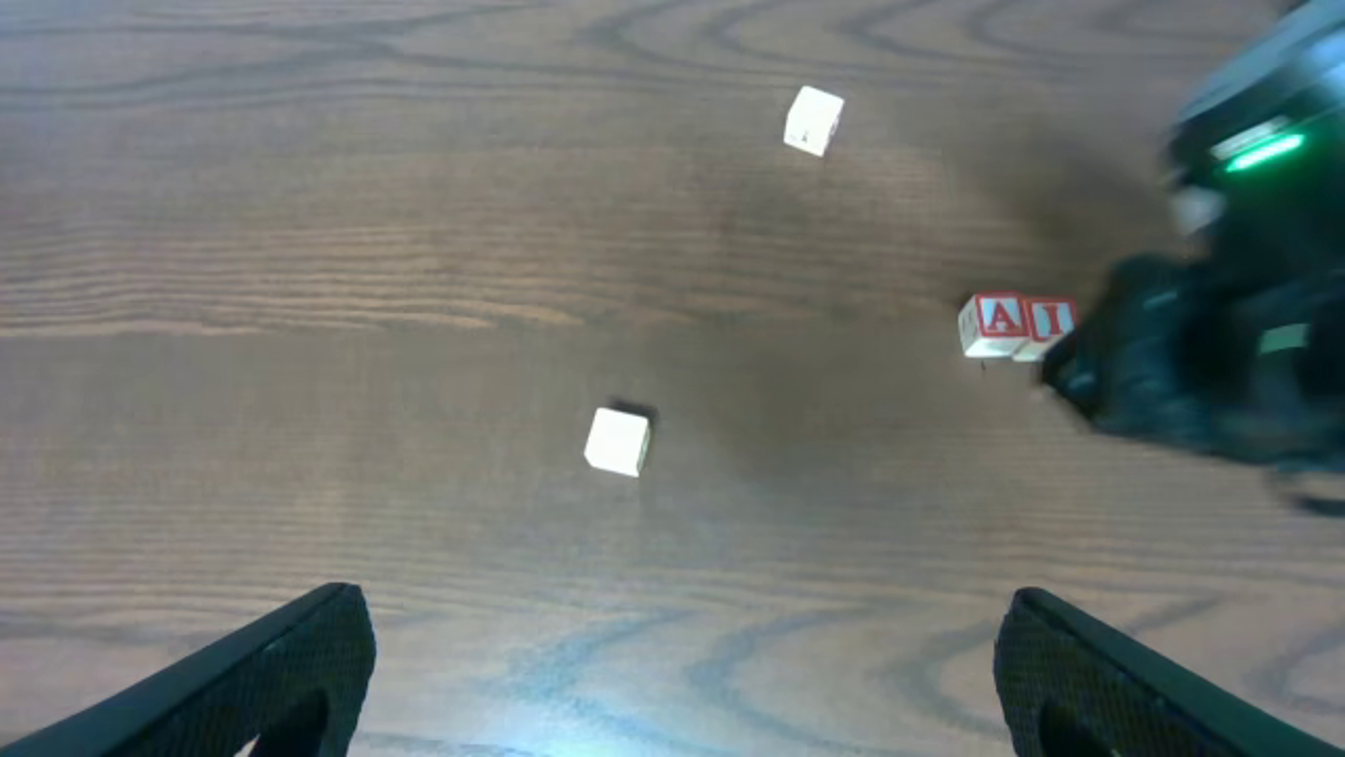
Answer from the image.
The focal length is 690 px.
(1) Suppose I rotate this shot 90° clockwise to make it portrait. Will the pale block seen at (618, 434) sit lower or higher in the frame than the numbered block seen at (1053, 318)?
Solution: higher
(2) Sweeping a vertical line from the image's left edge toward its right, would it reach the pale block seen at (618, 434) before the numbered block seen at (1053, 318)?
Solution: yes
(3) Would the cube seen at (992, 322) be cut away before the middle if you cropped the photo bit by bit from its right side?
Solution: yes
